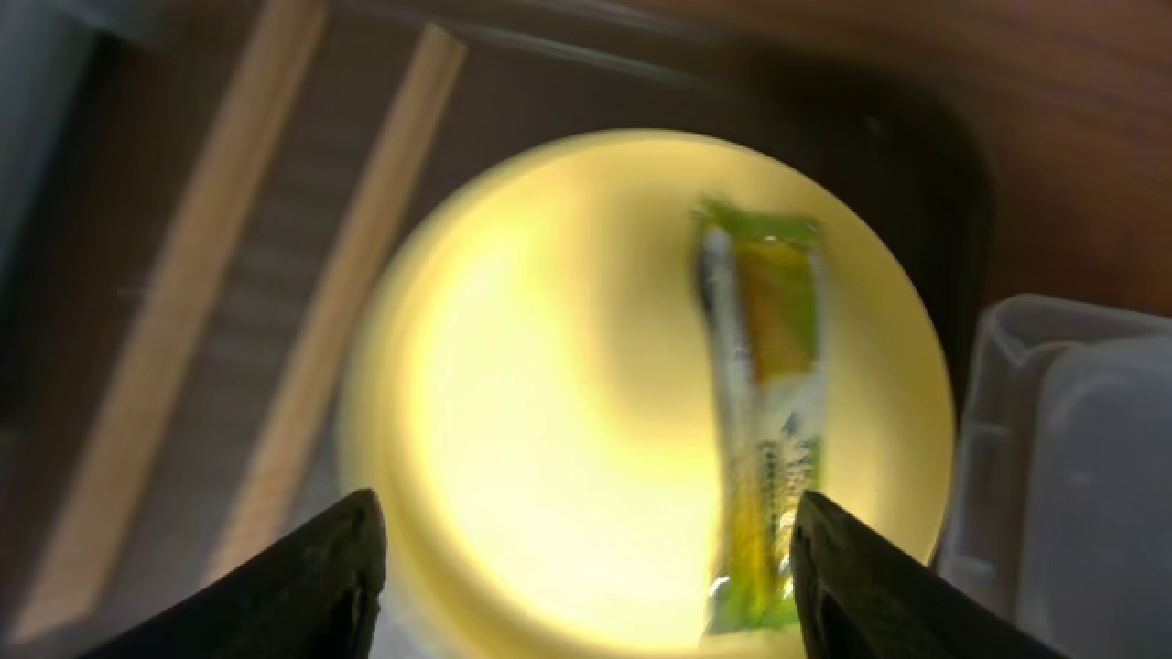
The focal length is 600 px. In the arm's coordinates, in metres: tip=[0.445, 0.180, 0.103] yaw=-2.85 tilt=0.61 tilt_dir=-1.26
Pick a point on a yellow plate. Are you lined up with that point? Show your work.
Yellow plate: at (531, 423)
Spot straight below the gripper: (584, 487)
Offset right in the image ≈ -0.019 m
Offset up in the image ≈ 0.020 m
Image right, in the arm's axes = (cos(yaw), sin(yaw)) = (cos(-2.85), sin(-2.85)) = (-0.958, -0.287)
Image up, in the arm's axes = (-sin(yaw), cos(yaw)) = (0.287, -0.958)
Move = offset right × image right + offset up × image up = -0.019 × (-0.958, -0.287) + 0.020 × (0.287, -0.958) = (0.024, -0.014) m
Goal = tip + move = (0.445, 0.180) + (0.024, -0.014) = (0.469, 0.166) m
Distance to move = √(0.024² + (-0.014)²) = 0.028 m
Lined up (within 0.02 m)? 0.028 ≥ 0.02, so no
